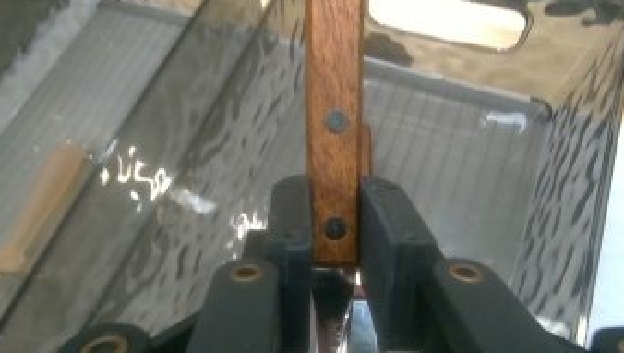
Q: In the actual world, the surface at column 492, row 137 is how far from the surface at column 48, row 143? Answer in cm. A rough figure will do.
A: 28 centimeters
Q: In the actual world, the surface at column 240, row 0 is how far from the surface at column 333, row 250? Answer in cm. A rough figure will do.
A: 18 centimeters
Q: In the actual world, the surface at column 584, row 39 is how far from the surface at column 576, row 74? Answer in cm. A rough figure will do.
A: 2 centimeters
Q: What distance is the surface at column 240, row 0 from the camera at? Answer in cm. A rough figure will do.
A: 23 centimeters
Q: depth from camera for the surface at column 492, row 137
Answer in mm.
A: 236 millimeters
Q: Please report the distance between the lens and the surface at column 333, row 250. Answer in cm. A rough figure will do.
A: 9 centimeters
